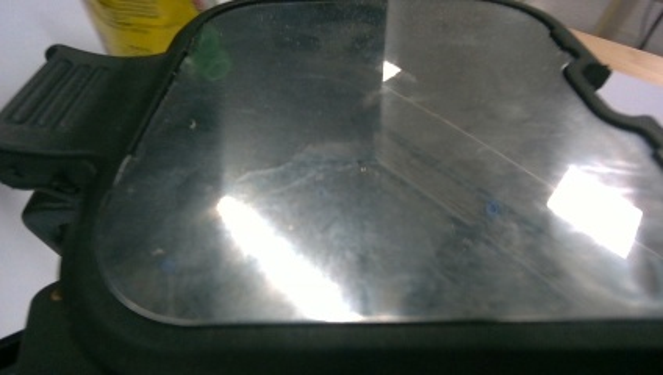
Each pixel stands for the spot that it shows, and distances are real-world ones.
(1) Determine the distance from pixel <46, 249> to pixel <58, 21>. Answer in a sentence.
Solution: The straight-line distance between pixel <46, 249> and pixel <58, 21> is 26 centimeters.
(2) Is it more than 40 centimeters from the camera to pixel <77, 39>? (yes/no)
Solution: No.
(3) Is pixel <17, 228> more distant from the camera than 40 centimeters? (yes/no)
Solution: No.
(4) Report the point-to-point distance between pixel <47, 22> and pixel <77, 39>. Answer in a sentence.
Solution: The actual distance between pixel <47, 22> and pixel <77, 39> is close to 5 centimeters.
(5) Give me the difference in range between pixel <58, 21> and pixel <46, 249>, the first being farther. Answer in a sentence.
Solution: Relative to the camera, pixel <58, 21> is deeper than pixel <46, 249> by 14 centimeters.
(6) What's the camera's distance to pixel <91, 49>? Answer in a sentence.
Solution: Seen from the camera, pixel <91, 49> lies at a depth of 29 centimeters.
